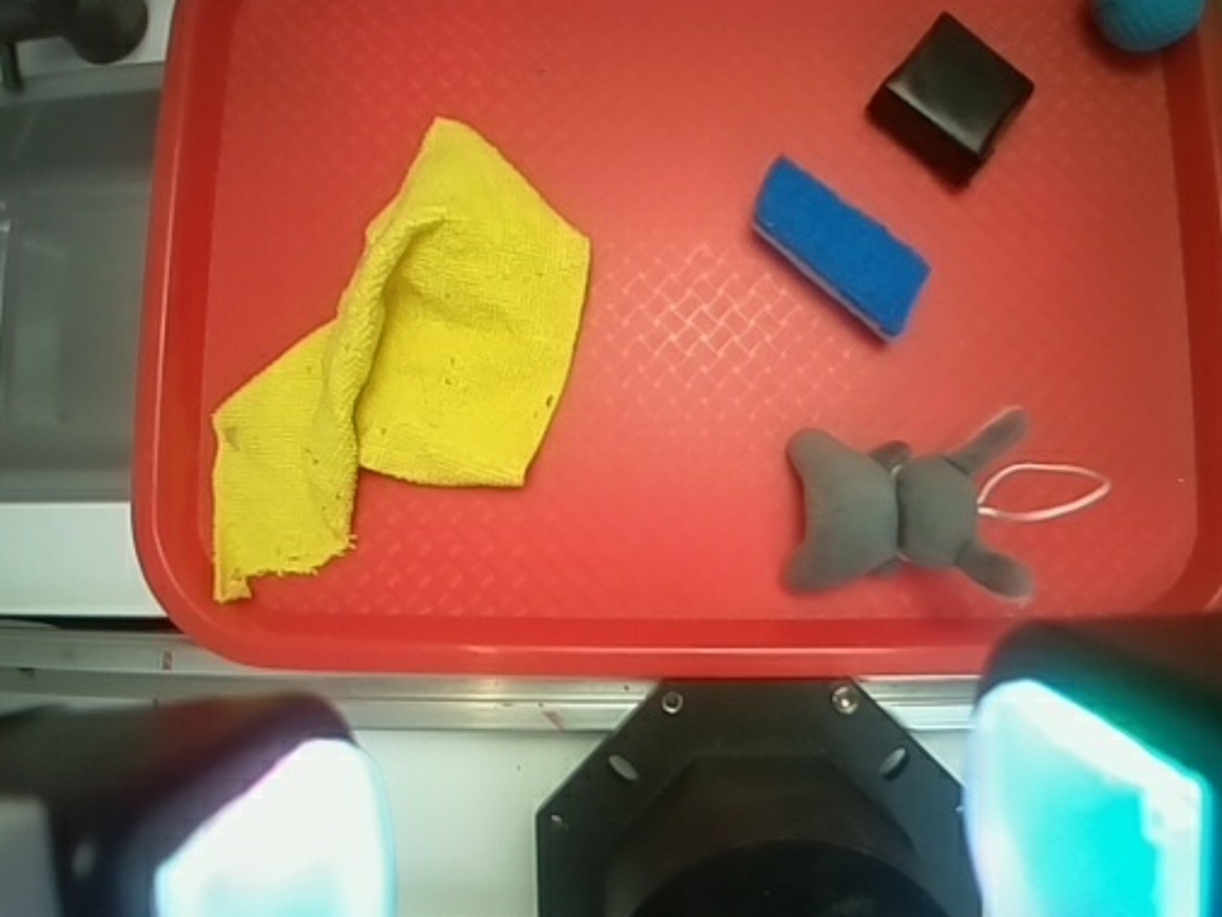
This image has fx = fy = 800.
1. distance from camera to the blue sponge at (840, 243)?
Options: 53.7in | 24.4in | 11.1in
11.1in
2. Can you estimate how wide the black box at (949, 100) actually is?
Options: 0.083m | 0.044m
0.044m
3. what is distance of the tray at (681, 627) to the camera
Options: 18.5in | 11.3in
11.3in
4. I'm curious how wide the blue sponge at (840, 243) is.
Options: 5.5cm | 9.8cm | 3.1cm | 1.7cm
3.1cm
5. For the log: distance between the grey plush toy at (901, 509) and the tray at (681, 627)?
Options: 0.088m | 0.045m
0.088m
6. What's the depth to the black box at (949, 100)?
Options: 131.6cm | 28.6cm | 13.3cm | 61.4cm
28.6cm
